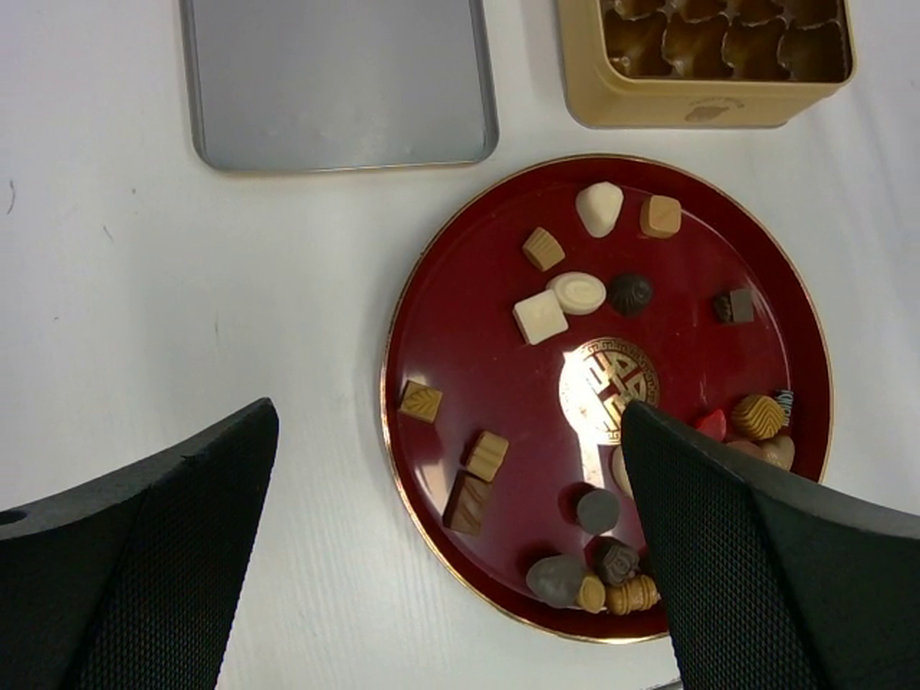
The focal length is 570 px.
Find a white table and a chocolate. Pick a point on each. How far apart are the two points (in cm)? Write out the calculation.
White table: at (216, 315), depth ≈ 32.9 cm
Chocolate: at (541, 315), depth ≈ 34.5 cm
Difference in the image plane ≈ 19.2 cm
Depth difference = 34.5 - 32.9 = 1.6 cm
Straight-line distance = sqrt(difference in the image plane^2 + depth difference^2) = sqrt(19.2^2 + 1.6^2) = 19.3 cm
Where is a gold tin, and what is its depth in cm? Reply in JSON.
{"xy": [690, 98], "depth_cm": 35.5}
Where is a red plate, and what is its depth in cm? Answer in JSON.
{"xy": [460, 331], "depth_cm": 35.2}
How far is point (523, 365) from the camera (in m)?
0.36
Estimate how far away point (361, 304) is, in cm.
34.5
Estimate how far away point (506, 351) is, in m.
0.36
